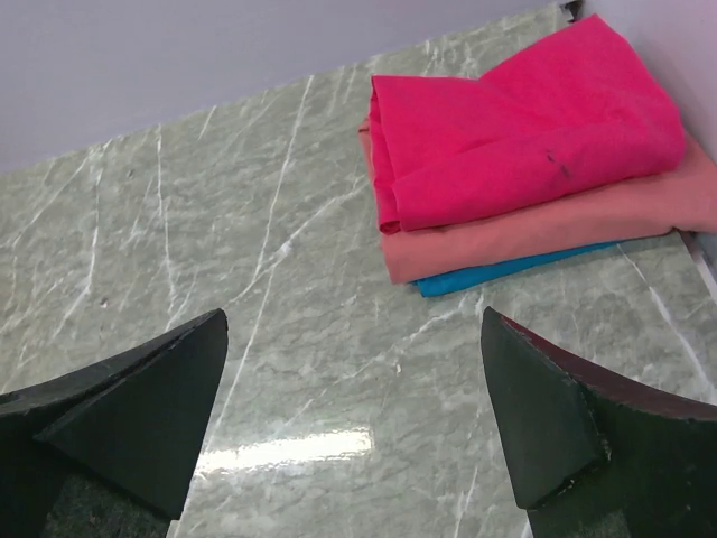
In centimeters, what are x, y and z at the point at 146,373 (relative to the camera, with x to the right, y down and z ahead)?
(-4.9, 2.3, 9.6)

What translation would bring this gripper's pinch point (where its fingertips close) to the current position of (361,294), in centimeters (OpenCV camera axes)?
(-0.1, 0.8, 28.3)

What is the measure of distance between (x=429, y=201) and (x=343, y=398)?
7.38 inches

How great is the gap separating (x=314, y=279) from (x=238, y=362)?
0.111 meters

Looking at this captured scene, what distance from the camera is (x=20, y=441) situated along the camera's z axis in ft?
0.204

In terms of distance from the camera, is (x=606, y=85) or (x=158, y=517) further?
(x=606, y=85)

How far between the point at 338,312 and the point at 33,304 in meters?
0.413

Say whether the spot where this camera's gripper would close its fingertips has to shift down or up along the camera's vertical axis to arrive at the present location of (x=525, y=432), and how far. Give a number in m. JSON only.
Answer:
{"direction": "down", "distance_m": 0.022}

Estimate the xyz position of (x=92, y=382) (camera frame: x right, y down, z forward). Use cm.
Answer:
(-5.4, 2.3, 8.6)

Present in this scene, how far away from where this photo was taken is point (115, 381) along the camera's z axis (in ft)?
0.285

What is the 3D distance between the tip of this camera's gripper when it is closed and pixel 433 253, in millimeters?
234

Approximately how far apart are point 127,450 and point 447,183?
0.308 metres

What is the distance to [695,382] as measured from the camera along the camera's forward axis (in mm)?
325

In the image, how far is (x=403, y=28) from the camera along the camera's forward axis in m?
0.563

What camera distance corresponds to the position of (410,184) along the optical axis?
360 mm

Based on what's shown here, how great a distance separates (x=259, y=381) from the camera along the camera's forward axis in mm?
419

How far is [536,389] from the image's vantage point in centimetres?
10.0

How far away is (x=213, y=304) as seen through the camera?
0.475 meters

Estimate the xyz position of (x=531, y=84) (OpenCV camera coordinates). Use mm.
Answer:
(155, -171, 411)

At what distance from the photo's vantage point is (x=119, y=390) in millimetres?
86

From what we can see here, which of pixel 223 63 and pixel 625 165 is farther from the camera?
pixel 223 63

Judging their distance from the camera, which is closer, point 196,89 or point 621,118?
point 621,118

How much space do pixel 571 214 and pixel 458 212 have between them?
0.093 m

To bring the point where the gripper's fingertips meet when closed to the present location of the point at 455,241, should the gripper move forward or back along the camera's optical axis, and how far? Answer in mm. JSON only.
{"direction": "forward", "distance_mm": 218}

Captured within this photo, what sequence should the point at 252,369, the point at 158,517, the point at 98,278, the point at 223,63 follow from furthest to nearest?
1. the point at 223,63
2. the point at 98,278
3. the point at 252,369
4. the point at 158,517

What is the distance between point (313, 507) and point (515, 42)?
548 mm

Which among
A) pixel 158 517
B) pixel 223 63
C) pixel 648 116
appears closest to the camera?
pixel 158 517
